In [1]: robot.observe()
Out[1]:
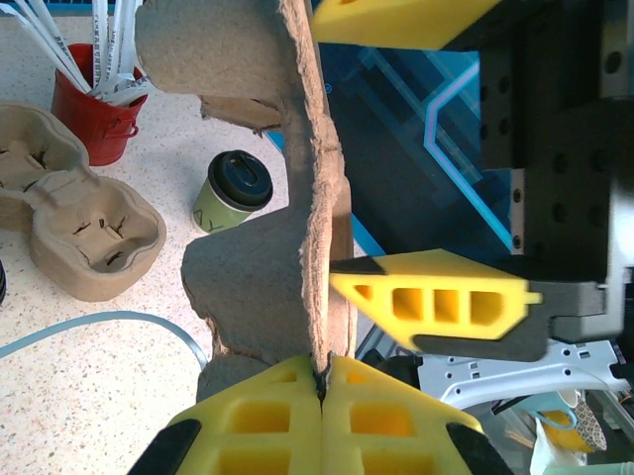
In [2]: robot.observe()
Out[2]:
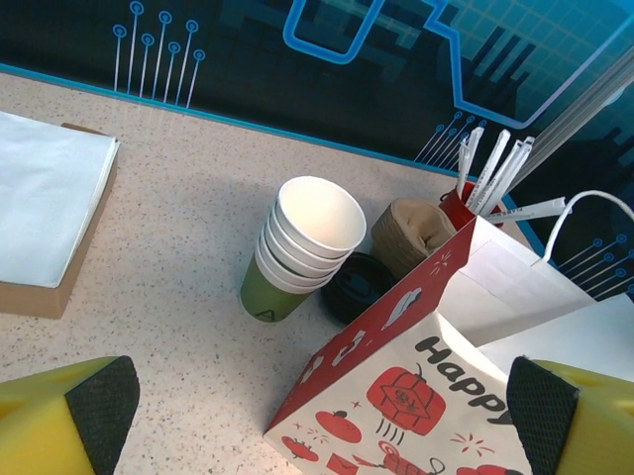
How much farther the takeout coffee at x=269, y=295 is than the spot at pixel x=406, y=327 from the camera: 17 centimetres.
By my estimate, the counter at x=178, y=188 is 52 centimetres from the camera.
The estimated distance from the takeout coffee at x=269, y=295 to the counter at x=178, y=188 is 23 centimetres.
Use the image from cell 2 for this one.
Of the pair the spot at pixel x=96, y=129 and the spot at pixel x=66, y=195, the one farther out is the spot at pixel x=96, y=129.
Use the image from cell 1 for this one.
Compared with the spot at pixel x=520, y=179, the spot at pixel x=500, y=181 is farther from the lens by 48 centimetres.
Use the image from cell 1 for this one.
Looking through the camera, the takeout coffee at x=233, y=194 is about 47 centimetres away.
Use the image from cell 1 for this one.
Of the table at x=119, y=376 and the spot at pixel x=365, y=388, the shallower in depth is the spot at pixel x=365, y=388.
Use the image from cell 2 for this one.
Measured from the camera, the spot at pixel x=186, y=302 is 43 centimetres away.
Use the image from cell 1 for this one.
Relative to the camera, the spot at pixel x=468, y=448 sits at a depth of 5 centimetres.
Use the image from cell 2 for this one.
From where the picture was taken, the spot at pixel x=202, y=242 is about 48 centimetres away.
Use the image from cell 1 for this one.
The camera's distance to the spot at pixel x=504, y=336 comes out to 11 centimetres.
